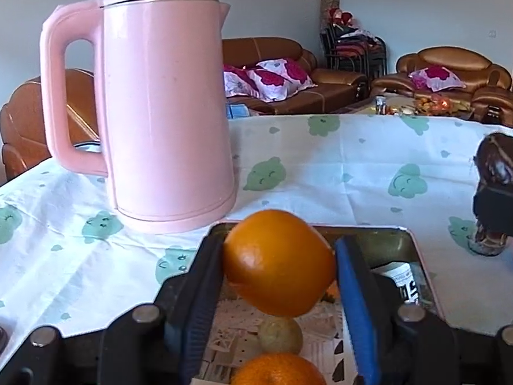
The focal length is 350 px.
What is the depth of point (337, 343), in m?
0.199
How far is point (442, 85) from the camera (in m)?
3.172
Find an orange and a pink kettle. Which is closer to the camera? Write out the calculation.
Orange: pixel (281, 266), depth ≈ 10.6 cm
Pink kettle: pixel (162, 159), depth ≈ 31.1 cm
Compare the depths: 10.6 < 31.1
Answer: orange
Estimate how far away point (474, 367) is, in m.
0.061
